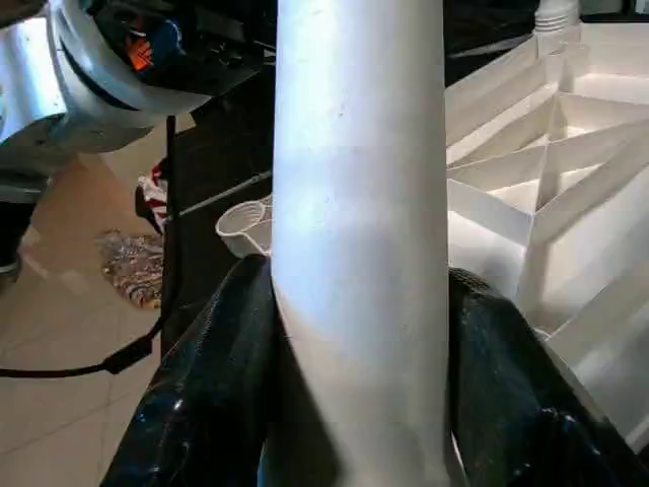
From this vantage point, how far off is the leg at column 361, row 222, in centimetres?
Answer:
8.1 cm
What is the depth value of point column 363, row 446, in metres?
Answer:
0.081 m
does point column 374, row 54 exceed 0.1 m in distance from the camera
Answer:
nope
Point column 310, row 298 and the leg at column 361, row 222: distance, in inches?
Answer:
0.7 in
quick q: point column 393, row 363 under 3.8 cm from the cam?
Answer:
nope
